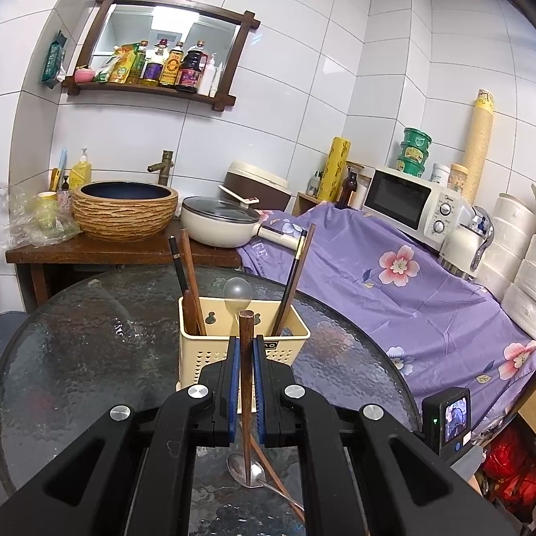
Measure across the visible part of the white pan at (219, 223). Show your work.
True span ≈ 37.6 cm
Opposite edges: (179, 216), (288, 235)
Apparent span = √((288 - 179)² + (235 - 216)²) = 111 px
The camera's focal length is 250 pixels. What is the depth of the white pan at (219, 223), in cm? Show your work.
Distance = focal length × true span / apparent span = 250 × 37.6 / 111 = 84.7 cm
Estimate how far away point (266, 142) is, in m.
1.135
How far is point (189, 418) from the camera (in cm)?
6.7
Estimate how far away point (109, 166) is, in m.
0.900
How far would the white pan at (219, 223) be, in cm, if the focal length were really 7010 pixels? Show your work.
Distance = focal length × true span / apparent span = 7010 × 37.6 / 111 = 2374.6 cm
